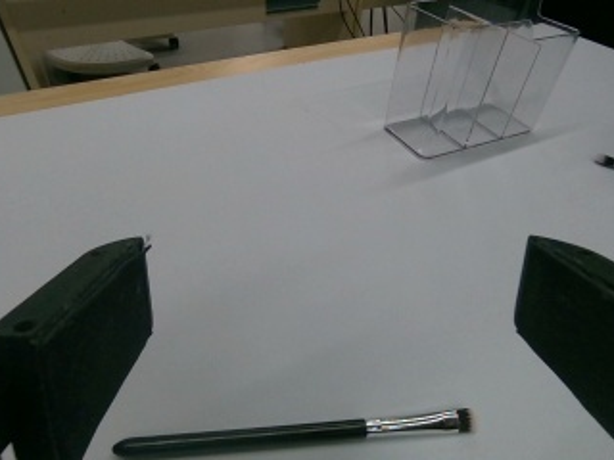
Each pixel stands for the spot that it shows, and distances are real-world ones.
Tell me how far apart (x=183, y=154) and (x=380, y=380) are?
0.222m

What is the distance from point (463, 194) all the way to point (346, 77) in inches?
8.20

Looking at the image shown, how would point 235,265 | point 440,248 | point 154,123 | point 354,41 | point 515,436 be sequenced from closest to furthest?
point 515,436, point 235,265, point 440,248, point 154,123, point 354,41

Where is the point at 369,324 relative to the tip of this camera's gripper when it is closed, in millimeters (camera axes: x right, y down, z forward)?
(26, 43, 104)

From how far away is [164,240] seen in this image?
0.251m

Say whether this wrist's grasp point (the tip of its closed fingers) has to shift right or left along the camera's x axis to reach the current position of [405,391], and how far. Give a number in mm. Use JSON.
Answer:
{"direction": "right", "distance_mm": 39}

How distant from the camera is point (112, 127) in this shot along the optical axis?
34.3cm

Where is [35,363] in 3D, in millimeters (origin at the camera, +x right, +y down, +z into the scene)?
(-39, 19, 57)

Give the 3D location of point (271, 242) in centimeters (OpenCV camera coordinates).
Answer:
(-2.2, 0.8, 25.6)

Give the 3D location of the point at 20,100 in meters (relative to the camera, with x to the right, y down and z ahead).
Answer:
(-0.292, -0.132, 0.406)

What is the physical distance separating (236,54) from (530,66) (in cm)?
190.6

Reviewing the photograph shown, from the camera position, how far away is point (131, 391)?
0.181 m

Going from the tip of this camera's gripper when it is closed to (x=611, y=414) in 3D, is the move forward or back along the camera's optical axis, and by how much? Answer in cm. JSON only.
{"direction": "back", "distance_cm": 3.8}

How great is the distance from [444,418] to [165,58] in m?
2.069

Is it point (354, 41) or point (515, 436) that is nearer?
point (515, 436)

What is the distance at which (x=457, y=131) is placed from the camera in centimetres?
32.6

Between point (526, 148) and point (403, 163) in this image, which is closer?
point (403, 163)

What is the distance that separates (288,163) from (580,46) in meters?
0.483

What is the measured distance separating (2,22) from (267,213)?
1.269 meters

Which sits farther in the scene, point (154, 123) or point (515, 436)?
point (154, 123)

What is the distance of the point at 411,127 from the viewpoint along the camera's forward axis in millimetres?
330

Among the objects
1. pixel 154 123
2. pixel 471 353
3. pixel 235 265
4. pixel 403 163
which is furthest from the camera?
pixel 154 123

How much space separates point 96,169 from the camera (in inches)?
11.76

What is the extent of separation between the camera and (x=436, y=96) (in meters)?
0.301

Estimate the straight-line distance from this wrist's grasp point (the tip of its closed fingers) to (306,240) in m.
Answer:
0.147

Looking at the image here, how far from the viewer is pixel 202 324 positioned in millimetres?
209

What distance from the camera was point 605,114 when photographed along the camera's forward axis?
0.414 m
